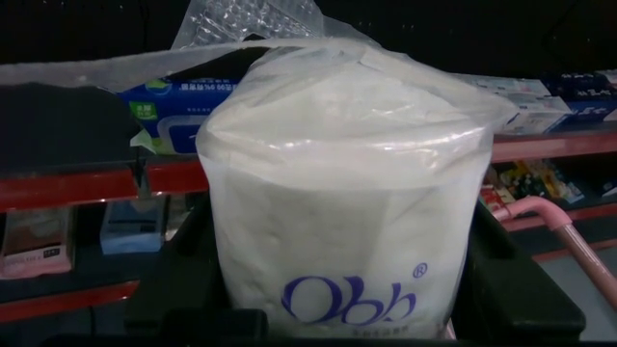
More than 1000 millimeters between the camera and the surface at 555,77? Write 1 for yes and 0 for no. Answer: 0
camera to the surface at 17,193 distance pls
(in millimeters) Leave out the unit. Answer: 341
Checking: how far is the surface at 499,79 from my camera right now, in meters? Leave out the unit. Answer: 0.51
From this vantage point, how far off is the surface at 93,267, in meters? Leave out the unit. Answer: 0.66
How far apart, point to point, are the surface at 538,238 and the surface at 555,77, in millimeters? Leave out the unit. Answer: 728
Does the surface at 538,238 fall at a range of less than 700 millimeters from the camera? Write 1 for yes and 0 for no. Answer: 0
